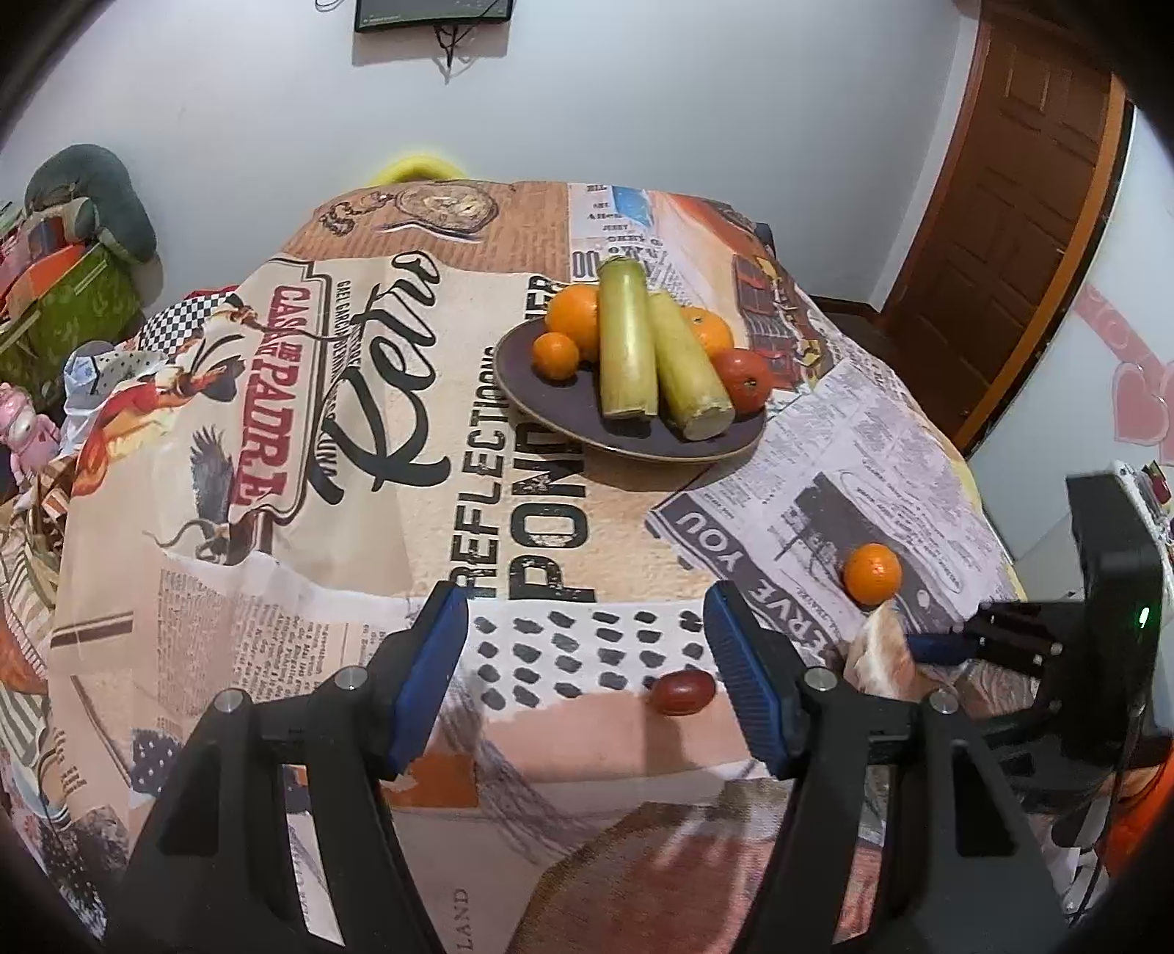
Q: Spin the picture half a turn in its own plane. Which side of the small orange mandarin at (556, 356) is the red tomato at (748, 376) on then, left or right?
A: left
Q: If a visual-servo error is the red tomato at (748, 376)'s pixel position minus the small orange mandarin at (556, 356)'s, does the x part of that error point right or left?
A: right
